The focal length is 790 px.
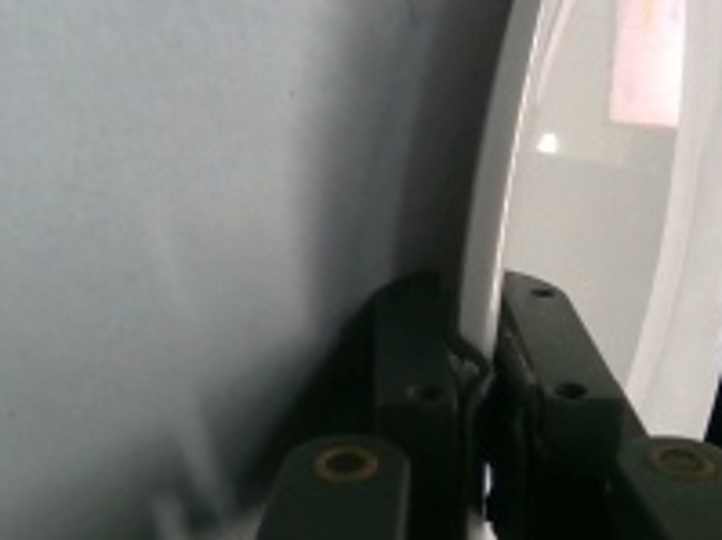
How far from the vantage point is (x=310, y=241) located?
0.085 m

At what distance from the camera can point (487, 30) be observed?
9.2 centimetres

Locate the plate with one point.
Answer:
(643, 132)

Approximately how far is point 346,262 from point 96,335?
0.032 metres

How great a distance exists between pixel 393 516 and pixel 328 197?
3.8cm

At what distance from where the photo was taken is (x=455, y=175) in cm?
9.3

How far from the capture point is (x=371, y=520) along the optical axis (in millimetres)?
60

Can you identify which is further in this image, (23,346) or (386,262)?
(386,262)

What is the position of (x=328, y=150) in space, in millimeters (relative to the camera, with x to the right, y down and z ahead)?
(-3, -13, 85)

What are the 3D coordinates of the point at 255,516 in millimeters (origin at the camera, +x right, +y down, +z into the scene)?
(-10, 24, 77)

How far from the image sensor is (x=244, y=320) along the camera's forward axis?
0.079m

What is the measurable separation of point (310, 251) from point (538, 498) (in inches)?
1.36

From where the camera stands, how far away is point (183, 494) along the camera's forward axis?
7.7 centimetres

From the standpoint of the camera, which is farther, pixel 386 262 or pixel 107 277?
pixel 386 262

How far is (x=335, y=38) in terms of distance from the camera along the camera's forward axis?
0.082m

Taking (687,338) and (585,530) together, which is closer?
(585,530)

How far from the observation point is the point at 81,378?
2.52 inches
